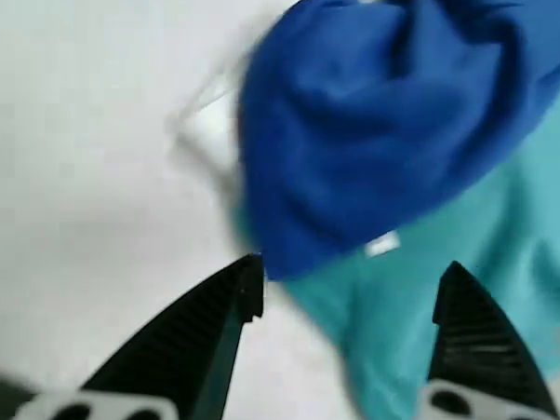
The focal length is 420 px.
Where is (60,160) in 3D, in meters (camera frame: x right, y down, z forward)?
(-0.136, -0.031, 0.264)

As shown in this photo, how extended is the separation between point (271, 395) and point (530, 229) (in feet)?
0.54

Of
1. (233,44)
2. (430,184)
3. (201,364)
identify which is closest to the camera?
(201,364)

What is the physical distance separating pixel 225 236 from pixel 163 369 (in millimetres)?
162

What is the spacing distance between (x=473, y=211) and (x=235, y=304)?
163 mm

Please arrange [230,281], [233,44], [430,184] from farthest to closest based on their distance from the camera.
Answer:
[233,44] > [430,184] > [230,281]

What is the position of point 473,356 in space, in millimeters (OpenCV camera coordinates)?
(40, 30, 86)

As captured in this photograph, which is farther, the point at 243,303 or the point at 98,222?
the point at 98,222

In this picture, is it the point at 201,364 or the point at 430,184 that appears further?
the point at 430,184

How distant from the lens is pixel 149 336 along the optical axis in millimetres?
95

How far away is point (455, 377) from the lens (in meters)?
0.08

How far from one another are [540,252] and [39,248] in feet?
0.93

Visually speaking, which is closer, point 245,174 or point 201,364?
point 201,364

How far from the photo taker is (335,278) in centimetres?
23.3

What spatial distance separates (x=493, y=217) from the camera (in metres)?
0.23

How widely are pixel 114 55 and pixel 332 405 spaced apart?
24.7 centimetres

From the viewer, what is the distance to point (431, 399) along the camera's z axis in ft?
0.25

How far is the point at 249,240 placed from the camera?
24.5 centimetres

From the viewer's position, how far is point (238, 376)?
0.24 meters

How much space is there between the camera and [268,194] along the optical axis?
0.730 ft

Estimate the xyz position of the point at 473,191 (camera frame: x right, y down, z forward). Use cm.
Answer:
(10.4, -1.0, 22.6)

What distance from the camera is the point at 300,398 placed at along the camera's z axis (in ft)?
0.76

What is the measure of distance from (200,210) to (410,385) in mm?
150
